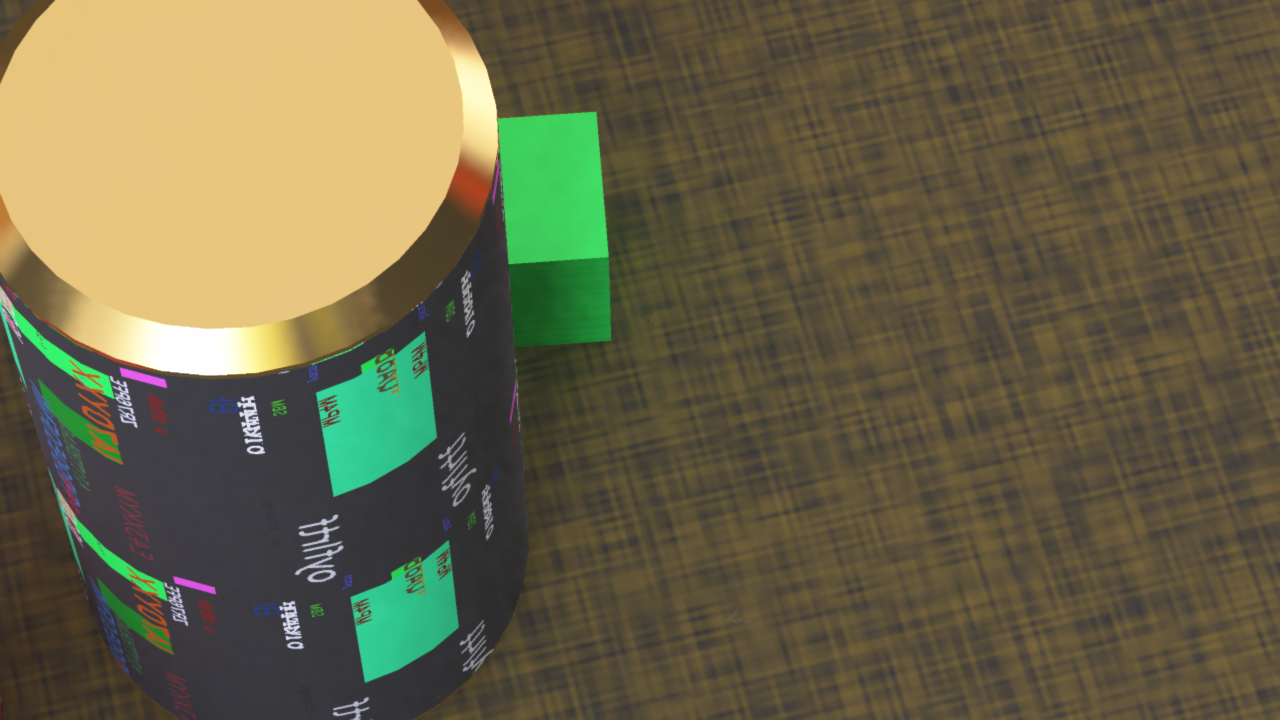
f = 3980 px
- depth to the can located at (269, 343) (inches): 18.7
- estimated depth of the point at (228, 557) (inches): 20.5
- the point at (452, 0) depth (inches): 25.3
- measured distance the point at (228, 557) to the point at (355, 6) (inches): 3.0
